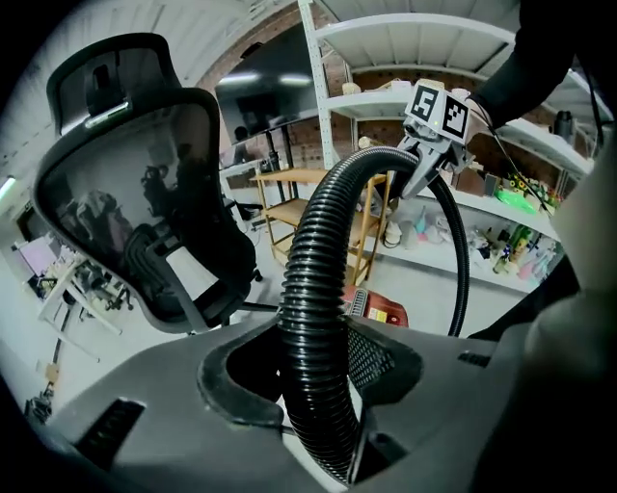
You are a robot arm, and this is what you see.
Comparing how far the spot at pixel (x=426, y=137) and the hose at (x=314, y=319) are from the camera, the farther is the spot at pixel (x=426, y=137).
The spot at pixel (x=271, y=160) has a depth from the camera of 1175 mm.
Checking the spot at pixel (x=320, y=255) against the spot at pixel (x=418, y=225), the one with less depth is the spot at pixel (x=320, y=255).
Measured point to point, the hose at (x=314, y=319) and the spot at pixel (x=418, y=225) are 1163 mm apart.
The camera is separated from the spot at pixel (x=267, y=238) by 1545 mm.
Comparing how far the spot at pixel (x=282, y=231) and the spot at pixel (x=268, y=159) are from the camera, the farther is the spot at pixel (x=282, y=231).
